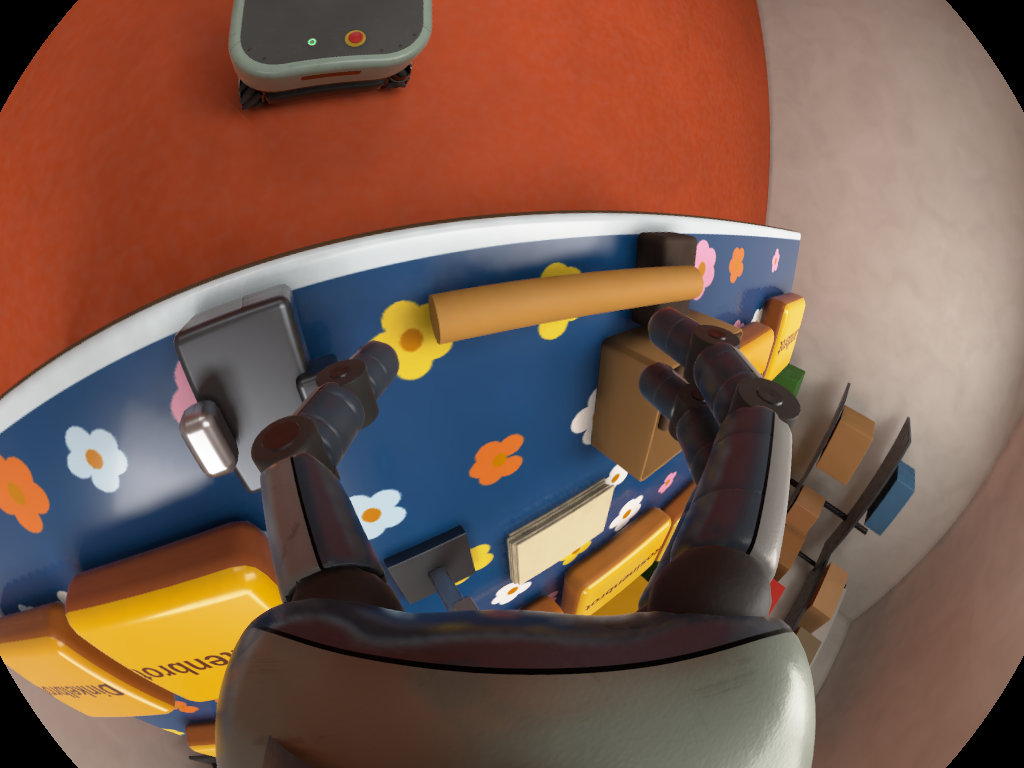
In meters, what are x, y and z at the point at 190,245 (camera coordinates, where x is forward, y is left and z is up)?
(0.611, 0.876, 0.378)

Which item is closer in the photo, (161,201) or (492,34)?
(161,201)

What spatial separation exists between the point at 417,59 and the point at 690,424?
48.01 inches

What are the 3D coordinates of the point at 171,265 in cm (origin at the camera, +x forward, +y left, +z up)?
(59.4, 93.7, 32.6)

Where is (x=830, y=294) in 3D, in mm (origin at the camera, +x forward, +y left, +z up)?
(2102, -2811, 790)

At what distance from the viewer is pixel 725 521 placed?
0.042 m

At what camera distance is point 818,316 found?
7.452 ft

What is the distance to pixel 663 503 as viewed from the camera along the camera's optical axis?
0.961 metres

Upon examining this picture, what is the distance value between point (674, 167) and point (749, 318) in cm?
122.8

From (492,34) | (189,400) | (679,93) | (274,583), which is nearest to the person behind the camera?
(189,400)

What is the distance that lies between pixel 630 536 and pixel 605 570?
0.119 metres

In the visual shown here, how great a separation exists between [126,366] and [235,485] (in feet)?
0.508

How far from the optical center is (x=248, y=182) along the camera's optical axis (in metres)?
0.641

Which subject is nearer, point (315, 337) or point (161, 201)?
point (315, 337)

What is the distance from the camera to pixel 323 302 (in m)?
0.248

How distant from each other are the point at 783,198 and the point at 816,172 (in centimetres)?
44.0

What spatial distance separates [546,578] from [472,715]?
0.816 meters

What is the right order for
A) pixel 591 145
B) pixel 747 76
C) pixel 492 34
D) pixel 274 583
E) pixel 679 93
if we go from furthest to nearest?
pixel 747 76, pixel 679 93, pixel 591 145, pixel 492 34, pixel 274 583

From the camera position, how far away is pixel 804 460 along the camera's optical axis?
2.706 meters

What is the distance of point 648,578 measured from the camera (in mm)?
2583

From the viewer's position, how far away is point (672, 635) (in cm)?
2.8

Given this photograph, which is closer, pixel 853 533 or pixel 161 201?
pixel 161 201

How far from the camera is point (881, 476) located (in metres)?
1.681
